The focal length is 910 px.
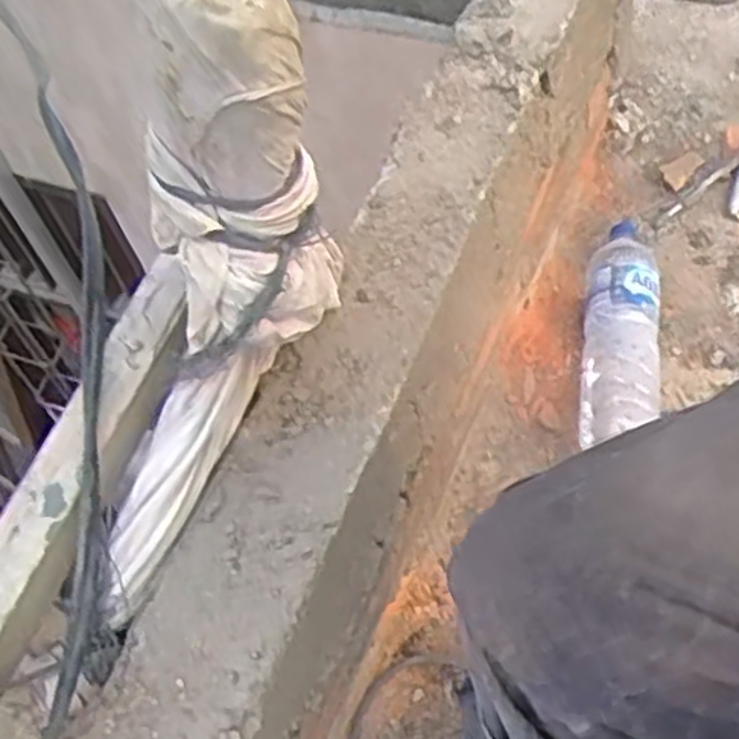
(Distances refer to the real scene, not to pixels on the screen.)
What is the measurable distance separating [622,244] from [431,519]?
0.40m

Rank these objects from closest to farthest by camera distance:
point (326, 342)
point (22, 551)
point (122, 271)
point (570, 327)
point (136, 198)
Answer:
point (22, 551) → point (326, 342) → point (570, 327) → point (136, 198) → point (122, 271)

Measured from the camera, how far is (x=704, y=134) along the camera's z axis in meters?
1.24

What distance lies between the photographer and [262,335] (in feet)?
1.97

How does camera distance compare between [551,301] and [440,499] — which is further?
[551,301]

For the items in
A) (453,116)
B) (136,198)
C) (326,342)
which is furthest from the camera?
(136,198)

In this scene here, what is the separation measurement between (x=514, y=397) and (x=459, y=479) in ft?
0.41

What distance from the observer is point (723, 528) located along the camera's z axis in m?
0.34

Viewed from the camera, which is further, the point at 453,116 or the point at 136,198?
the point at 136,198

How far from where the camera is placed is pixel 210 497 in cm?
64.4

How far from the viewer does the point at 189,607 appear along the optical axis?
2.002 ft

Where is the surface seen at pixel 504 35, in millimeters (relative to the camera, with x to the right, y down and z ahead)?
(128, -314, 885)

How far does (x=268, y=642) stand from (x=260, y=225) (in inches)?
10.49

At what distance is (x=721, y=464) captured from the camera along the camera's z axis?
0.35 meters

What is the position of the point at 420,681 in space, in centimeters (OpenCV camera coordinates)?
(5.0, 30.8, 87.5)

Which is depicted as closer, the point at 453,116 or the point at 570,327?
the point at 453,116

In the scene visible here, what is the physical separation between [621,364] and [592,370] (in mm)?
64

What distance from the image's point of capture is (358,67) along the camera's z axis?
1276 millimetres

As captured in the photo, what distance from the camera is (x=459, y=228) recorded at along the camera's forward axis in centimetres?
75.7

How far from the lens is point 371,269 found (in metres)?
0.76

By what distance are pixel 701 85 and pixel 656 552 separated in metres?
1.12

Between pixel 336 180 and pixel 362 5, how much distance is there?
1.128 ft

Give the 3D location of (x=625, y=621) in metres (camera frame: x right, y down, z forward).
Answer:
(0.101, 0.099, 0.349)
